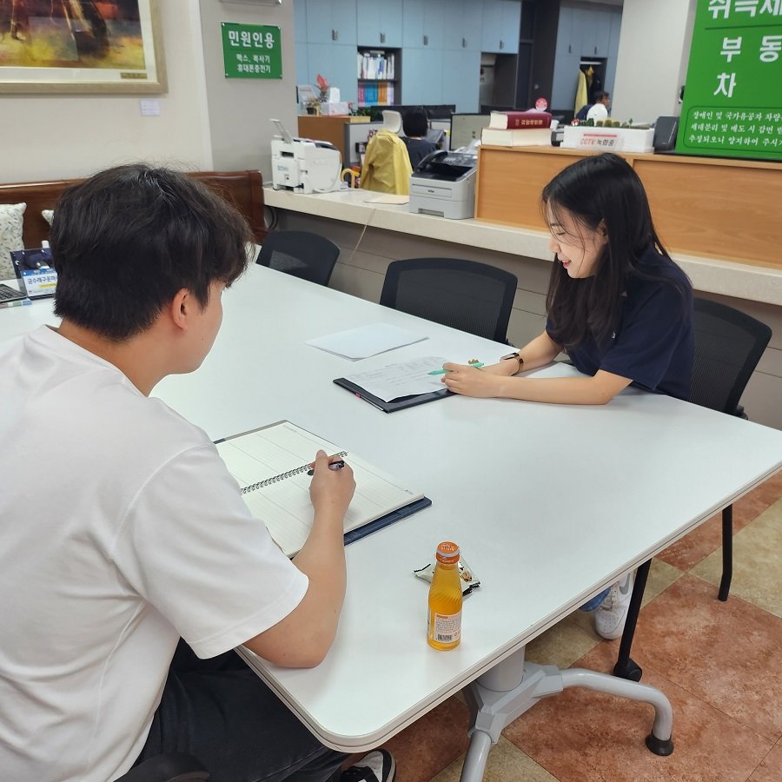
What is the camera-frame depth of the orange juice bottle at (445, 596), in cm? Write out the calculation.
Edge pixels: (446, 541), (443, 650)
True size across the view ≈ 13.4 cm
Apparent size = √((446 − 443)² + (650 − 541)²) = 109 px
Focal length ≈ 700 px
Depth = focal length × true size ÷ apparent size = 700 × 13.4 ÷ 109 = 86.1 cm
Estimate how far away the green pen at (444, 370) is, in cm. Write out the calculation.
Edge pixels: (427, 374), (484, 363)
True size across the view ≈ 14.8 cm
Apparent size = √((484 − 427)² + (374 − 363)²) = 58 px
Depth = focal length × true size ÷ apparent size = 700 × 14.8 ÷ 58 = 178.6 cm
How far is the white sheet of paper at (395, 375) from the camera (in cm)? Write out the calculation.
Edge pixels: (347, 380), (445, 359)
True size across the view ≈ 24.3 cm
Apparent size = √((445 − 347)² + (380 − 359)²) = 100 px
Depth = focal length × true size ÷ apparent size = 700 × 24.3 ÷ 100 = 170.1 cm
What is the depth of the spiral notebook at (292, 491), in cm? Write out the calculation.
Edge pixels: (288, 557), (423, 495)
True size across the view ≈ 25.7 cm
Apparent size = √((423 − 288)² + (557 − 495)²) = 149 px
Depth = focal length × true size ÷ apparent size = 700 × 25.7 ÷ 149 = 120.7 cm
